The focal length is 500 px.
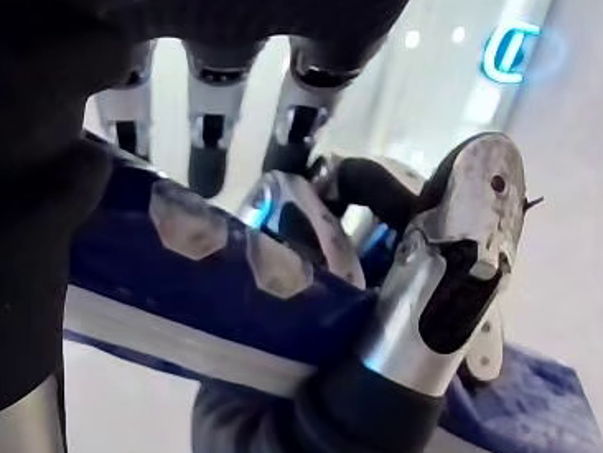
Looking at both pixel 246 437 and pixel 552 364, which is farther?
pixel 552 364

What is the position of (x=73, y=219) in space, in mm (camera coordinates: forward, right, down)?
(57, -27, -1)

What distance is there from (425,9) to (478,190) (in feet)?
1.961

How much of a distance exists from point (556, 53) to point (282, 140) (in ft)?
1.744

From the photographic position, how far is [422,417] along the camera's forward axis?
0.113 metres

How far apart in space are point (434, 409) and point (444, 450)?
0.119ft

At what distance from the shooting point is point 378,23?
0.289ft

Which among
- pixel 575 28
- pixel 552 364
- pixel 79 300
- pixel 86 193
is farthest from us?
pixel 575 28

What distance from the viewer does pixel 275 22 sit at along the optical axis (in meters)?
0.079

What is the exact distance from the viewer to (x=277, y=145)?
15.0cm

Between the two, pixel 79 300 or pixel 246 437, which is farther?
pixel 246 437

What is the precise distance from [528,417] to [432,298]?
8.3 centimetres

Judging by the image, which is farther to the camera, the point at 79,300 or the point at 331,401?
the point at 331,401

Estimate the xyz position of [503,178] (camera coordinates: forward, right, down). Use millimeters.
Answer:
(115, 40, -9)

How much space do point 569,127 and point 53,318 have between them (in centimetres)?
62.8

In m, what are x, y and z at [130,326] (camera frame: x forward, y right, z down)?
(0.091, -0.032, 0.019)

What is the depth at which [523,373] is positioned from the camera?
178 mm

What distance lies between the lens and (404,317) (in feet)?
0.359

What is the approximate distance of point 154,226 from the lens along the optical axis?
0.290ft

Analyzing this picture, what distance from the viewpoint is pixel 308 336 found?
0.362 feet

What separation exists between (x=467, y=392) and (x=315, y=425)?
0.199 feet

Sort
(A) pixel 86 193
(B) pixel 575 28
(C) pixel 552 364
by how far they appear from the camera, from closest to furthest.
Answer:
(A) pixel 86 193 → (C) pixel 552 364 → (B) pixel 575 28

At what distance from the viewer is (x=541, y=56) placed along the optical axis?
595 mm
